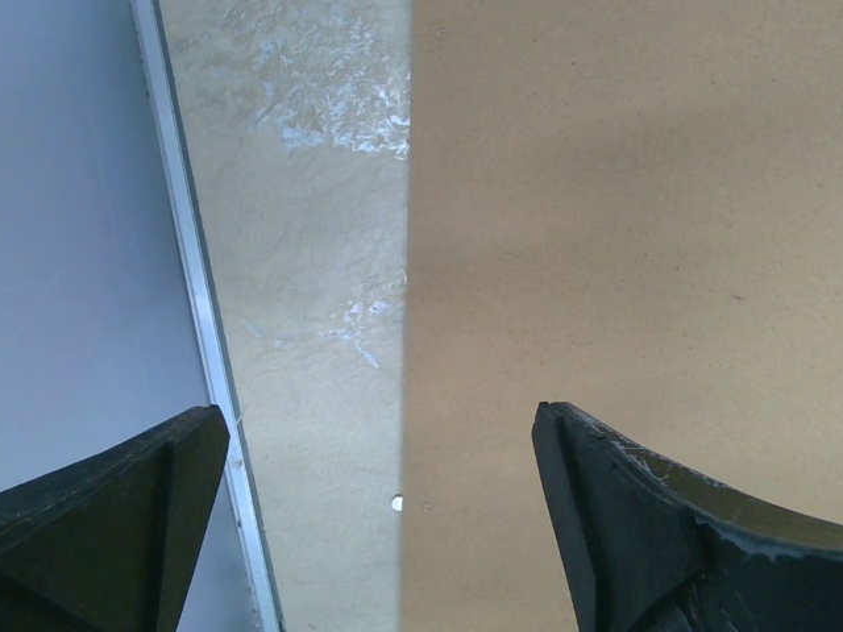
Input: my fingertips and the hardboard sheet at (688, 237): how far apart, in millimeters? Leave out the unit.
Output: 181
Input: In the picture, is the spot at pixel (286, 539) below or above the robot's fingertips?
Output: below
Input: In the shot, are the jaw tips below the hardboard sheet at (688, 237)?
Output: yes
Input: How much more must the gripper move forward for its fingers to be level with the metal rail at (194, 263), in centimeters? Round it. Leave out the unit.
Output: 15
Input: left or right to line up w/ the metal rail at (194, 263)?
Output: left
